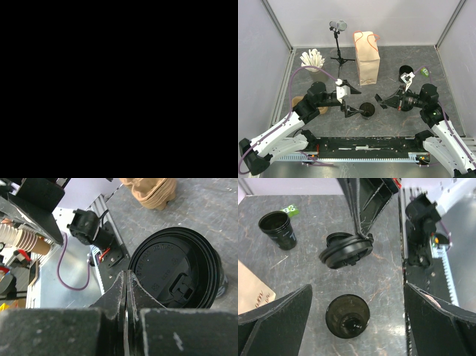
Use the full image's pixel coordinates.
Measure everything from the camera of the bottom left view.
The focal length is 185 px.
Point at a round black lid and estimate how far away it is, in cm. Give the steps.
Location: (175, 269)
Endpoints: (145, 239), (215, 298)
Span in the image = sqrt((215 - 145)^2 + (298 - 239)^2) = 92 px
Physical span ≈ 8.1 cm
Depth = focal length * physical span / span in the image = 185 * 8.1 / 92 = 16.3 cm
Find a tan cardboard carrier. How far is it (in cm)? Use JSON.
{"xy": [149, 182], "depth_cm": 52.2}
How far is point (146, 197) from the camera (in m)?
0.461
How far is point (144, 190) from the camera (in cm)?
52.5
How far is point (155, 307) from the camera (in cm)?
8.0
